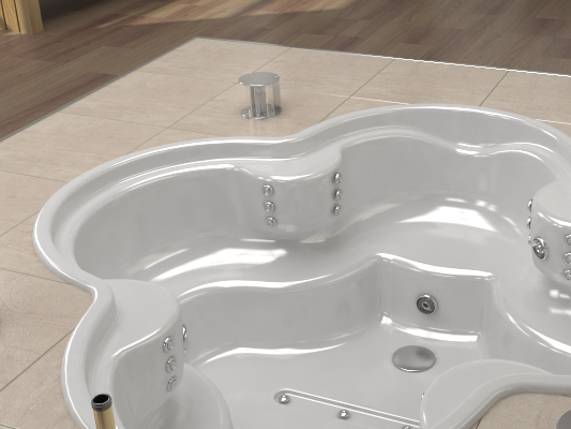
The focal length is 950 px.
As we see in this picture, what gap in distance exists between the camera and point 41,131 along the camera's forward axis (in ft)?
11.5

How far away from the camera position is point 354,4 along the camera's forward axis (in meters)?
4.83

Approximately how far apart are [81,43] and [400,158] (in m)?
1.78

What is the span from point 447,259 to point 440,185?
0.36 meters

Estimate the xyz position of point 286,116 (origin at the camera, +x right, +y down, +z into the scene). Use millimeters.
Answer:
(5, -361, 3497)

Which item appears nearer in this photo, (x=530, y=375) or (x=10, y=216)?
(x=530, y=375)

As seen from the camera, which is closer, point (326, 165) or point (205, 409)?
point (205, 409)

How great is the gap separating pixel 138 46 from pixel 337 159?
152cm

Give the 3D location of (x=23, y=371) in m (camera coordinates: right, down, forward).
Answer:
(-0.58, 0.35, 2.21)

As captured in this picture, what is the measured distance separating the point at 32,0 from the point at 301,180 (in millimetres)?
2118

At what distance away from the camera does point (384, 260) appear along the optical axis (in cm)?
334

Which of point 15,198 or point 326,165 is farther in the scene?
point 326,165

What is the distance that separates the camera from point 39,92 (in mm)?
3883

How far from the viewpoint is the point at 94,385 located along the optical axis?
222 cm

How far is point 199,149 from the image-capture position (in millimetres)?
3277

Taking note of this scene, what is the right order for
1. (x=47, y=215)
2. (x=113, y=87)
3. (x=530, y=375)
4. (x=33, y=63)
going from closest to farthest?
(x=530, y=375)
(x=47, y=215)
(x=113, y=87)
(x=33, y=63)

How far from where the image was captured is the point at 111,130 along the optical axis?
3.47m

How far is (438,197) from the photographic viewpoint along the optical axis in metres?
3.54

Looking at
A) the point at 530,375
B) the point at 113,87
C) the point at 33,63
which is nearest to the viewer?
the point at 530,375

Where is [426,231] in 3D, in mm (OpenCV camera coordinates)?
(520, 61, 3469)

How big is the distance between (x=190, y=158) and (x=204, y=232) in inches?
10.5

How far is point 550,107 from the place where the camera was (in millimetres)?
3423

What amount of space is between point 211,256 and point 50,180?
604 millimetres
